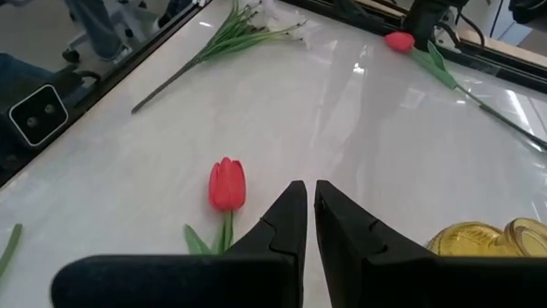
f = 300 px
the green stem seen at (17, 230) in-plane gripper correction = 7.9 inches to the left / 3.0 inches down
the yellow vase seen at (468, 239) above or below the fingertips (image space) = below
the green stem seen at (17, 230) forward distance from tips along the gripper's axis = 3.2 inches
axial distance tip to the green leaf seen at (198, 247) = 3.8 inches
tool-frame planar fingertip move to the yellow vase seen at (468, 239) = 4.0 inches to the right / 2.4 inches down
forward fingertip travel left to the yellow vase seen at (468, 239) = 2.1 inches
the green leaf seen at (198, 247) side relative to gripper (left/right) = left
